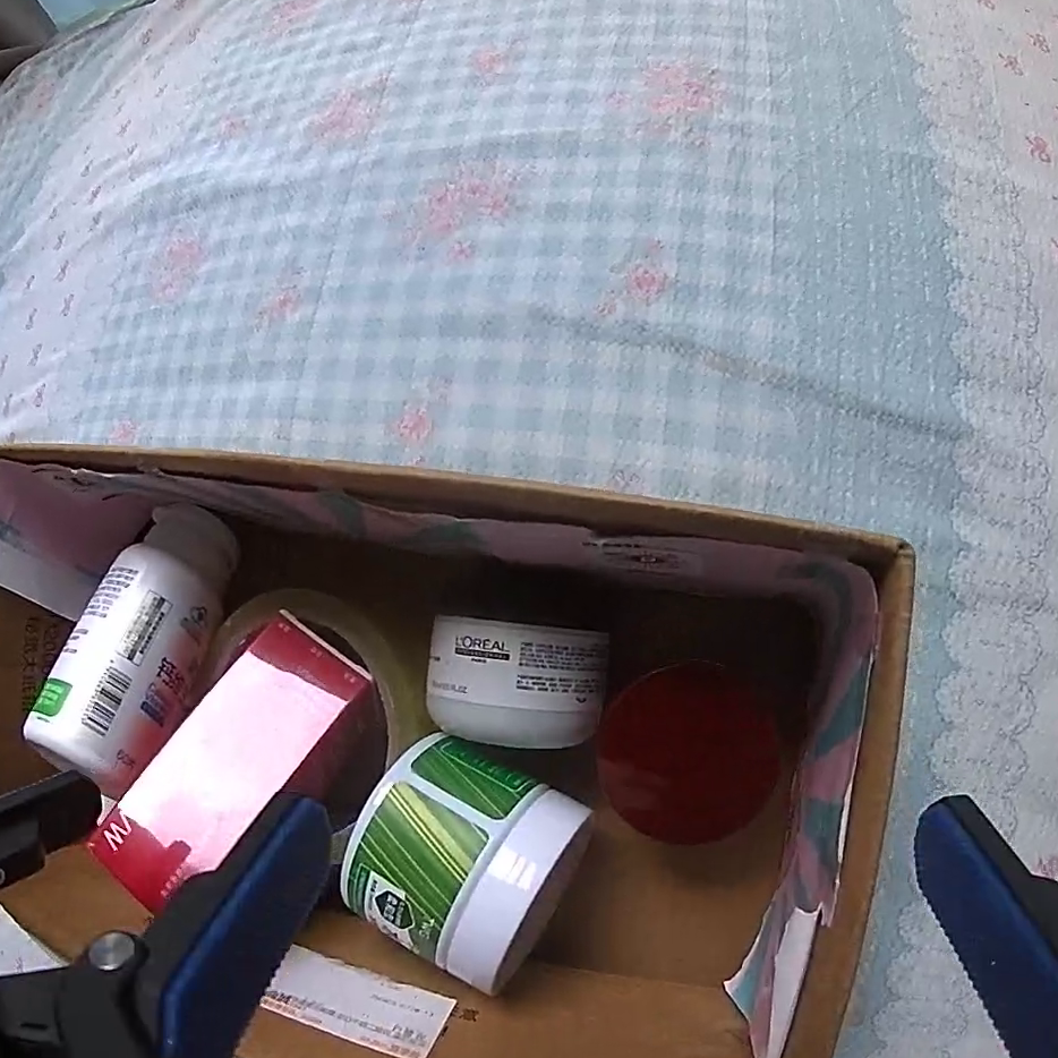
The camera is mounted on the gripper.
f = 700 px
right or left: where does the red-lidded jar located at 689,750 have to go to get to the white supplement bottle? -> left
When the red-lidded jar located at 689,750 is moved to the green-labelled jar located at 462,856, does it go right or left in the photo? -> left
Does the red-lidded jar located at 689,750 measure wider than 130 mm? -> no
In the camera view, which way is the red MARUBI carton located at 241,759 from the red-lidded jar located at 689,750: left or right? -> left
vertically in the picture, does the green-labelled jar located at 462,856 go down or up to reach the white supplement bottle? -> up
